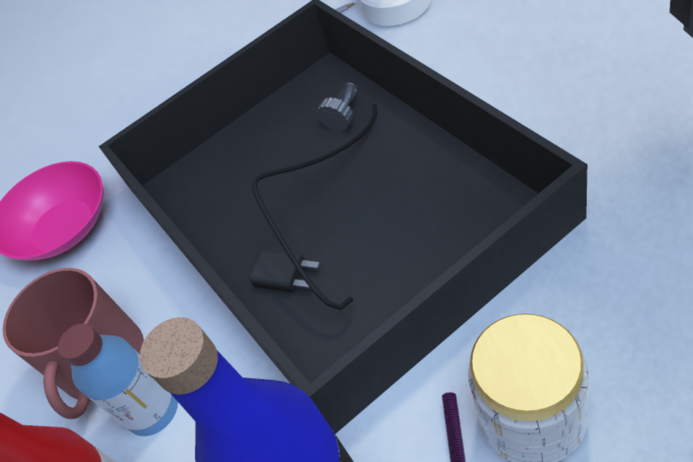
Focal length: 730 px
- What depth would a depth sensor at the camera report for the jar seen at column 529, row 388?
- ~19.1 in
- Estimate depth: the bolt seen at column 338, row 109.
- ~30.9 in
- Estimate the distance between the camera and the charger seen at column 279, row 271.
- ~27.3 in
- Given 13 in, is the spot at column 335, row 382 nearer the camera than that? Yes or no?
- no
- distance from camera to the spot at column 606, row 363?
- ~23.0 in
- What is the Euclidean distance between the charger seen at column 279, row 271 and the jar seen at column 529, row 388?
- ~11.2 in
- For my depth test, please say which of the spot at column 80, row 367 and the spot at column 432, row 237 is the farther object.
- the spot at column 432, row 237
